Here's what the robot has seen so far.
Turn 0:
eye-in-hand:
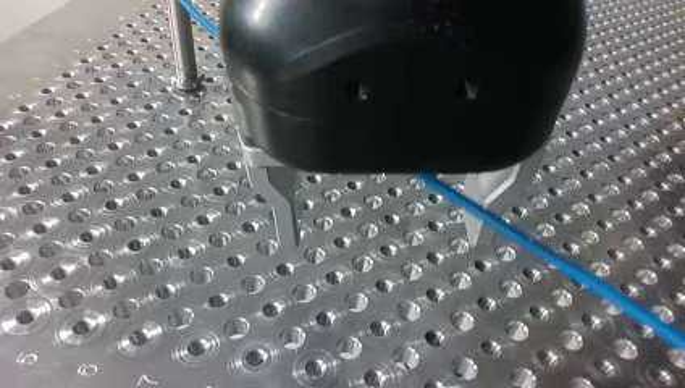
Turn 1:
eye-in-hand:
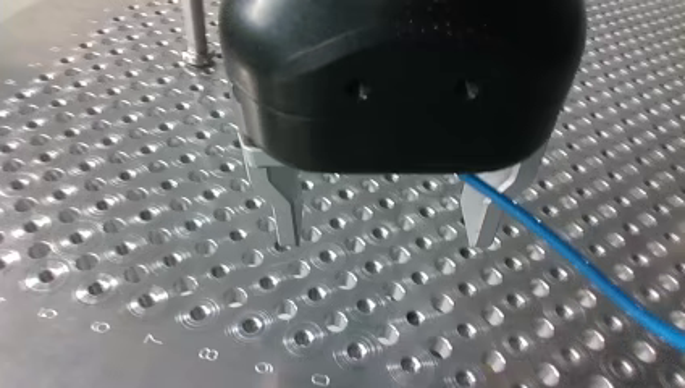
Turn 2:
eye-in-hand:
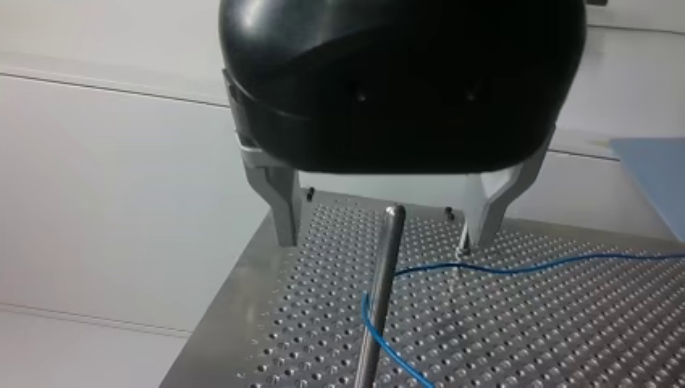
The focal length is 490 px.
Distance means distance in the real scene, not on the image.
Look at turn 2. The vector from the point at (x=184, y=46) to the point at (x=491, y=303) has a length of 117.0 cm.
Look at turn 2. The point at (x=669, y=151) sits 117.3 cm from the camera.
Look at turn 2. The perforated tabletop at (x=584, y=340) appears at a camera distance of 45.4 cm.
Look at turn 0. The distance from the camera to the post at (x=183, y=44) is 27.5 cm.
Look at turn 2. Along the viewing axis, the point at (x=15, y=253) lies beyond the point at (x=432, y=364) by 96.7 cm.
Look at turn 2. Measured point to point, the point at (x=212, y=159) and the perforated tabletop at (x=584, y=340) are 98.8 cm apart.
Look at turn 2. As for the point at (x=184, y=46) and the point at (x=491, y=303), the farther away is the point at (x=184, y=46).
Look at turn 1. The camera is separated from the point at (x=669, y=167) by 28.4 cm.
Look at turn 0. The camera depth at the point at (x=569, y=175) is 26.2 cm.
